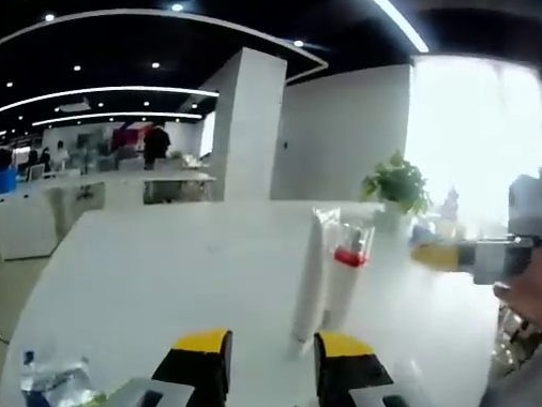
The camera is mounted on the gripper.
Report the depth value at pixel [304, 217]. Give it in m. Along the camera's viewing axis, pixel [304, 217] is 0.69 m out.
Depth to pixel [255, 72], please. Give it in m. The distance from the camera to pixel [255, 72] comes out to 2.37 m.
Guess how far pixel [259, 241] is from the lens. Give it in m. The camera depth at pixel [259, 241] is 0.51 m.
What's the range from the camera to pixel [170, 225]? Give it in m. By my estimate, pixel [170, 225] is 0.58 m from the camera.
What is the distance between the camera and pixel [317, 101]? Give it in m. Pixel [317, 101] has a depth from the camera of 3.04 m.
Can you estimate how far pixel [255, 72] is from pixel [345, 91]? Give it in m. The direct distance between pixel [345, 91] and pixel [255, 72] works out to 1.16 m.
